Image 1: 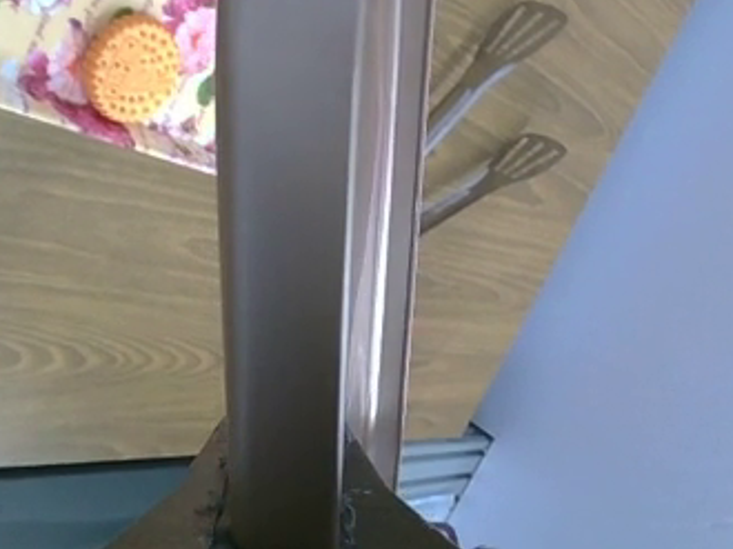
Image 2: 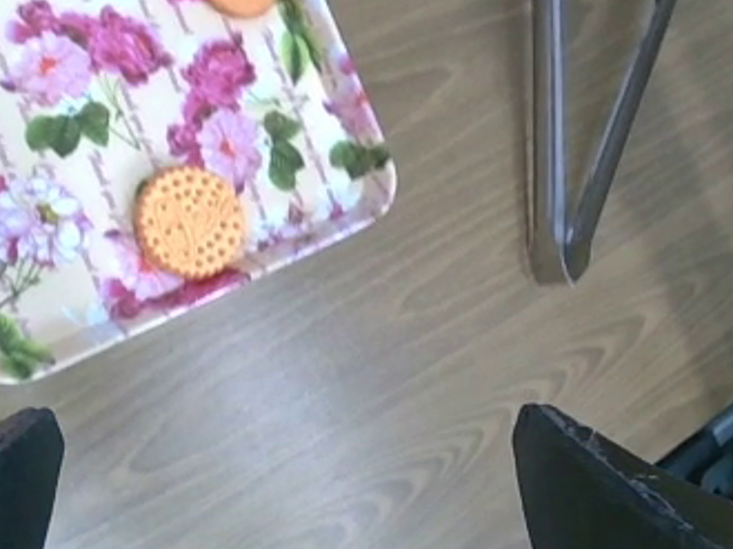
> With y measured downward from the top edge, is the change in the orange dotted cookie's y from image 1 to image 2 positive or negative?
positive
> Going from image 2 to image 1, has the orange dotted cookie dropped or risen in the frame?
risen
